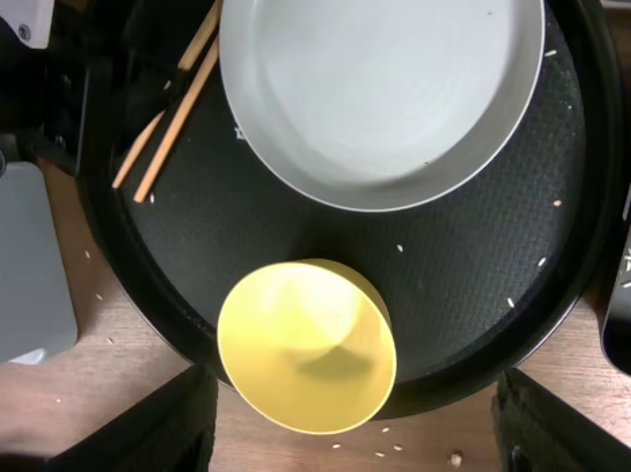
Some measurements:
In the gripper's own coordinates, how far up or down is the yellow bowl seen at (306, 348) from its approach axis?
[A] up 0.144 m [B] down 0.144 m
B
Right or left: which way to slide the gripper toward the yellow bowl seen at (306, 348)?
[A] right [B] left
B
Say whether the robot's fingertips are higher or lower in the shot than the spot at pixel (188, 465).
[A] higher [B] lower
A
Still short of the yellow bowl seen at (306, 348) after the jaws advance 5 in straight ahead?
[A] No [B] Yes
B
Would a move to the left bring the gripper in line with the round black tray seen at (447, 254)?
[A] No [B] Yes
A
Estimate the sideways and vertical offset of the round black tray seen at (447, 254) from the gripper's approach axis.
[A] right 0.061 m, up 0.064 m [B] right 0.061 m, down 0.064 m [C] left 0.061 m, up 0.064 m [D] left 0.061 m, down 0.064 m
B
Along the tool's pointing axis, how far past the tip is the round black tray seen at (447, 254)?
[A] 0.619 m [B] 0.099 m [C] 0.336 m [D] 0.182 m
D
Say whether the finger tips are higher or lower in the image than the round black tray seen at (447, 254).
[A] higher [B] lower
B
